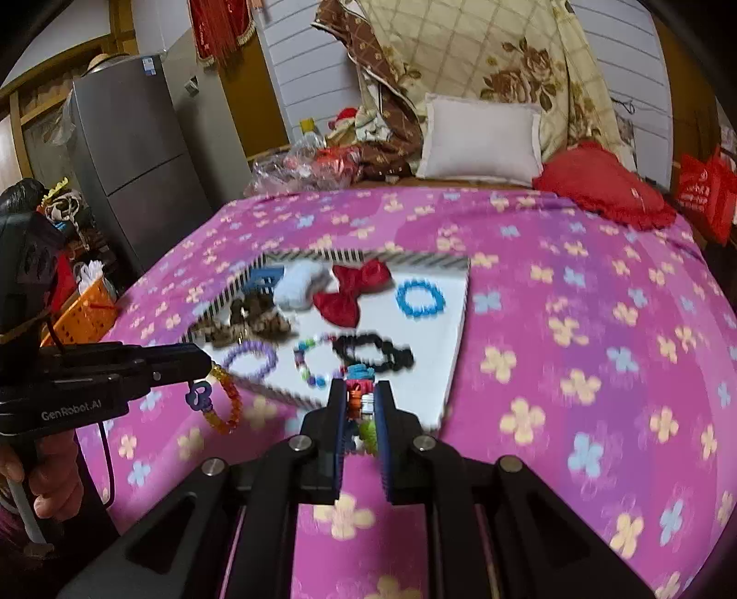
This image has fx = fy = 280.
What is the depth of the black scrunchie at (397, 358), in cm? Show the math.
Physical span ≈ 8.3 cm
Edges: (333, 342), (413, 362)
Apparent span = √((413 - 333)² + (362 - 342)²) = 82 px
Distance from the camera = focal length · physical span / apparent span = 280 · 8.3 / 82 = 28.3 cm
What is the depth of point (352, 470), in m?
0.201
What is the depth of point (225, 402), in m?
0.280
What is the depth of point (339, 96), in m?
0.944
